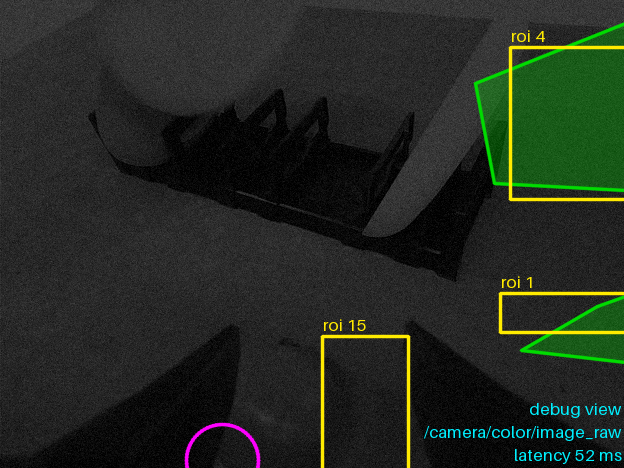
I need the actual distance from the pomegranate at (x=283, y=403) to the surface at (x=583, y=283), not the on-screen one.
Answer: 10.0 inches
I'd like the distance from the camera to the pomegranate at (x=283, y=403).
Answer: 9.6 inches
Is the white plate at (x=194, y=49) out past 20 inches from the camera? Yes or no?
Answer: No
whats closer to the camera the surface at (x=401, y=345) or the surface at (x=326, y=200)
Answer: The surface at (x=401, y=345)
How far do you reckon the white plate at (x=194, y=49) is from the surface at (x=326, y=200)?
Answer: 7.1 inches
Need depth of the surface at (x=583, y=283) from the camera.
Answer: 13.6 inches
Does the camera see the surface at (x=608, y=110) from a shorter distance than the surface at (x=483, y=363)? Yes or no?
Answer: No
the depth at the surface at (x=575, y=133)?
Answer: 18.2 inches
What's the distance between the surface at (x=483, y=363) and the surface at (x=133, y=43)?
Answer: 12.9 inches
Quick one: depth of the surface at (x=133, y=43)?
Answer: 11.7 inches
